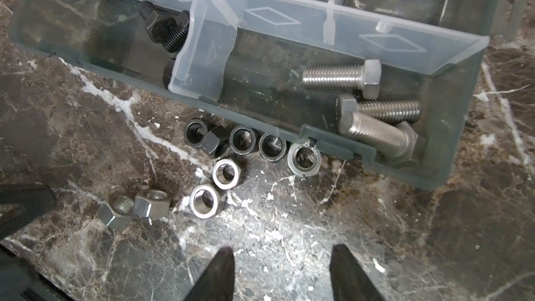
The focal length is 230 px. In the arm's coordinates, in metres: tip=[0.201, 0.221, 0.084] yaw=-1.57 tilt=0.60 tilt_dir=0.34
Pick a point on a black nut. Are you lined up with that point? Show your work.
Black nut: at (213, 143)
Where the gripper would land if it went straight down: (303, 210)
Error right in the picture ~ -0.060 m
Error up in the picture ~ 0.044 m
Picture right, in the arm's axes = (cos(yaw), sin(yaw)) = (cos(-1.57), sin(-1.57)) = (0.001, -1.000)
Picture up, in the arm's axes = (-sin(yaw), cos(yaw)) = (1.000, 0.001)
Move = error right * picture right + error up * picture up = -0.060 * (0.001, -1.000) + 0.044 * (1.000, 0.001) = (0.044, 0.060) m
New position = tip + move = (0.201, 0.221) + (0.044, 0.060) = (0.245, 0.281) m
Distance to move = sqrt(0.044**2 + 0.060**2) = 0.074 m
Lined up (within 0.02 m)? 0.074 >= 0.02, so no
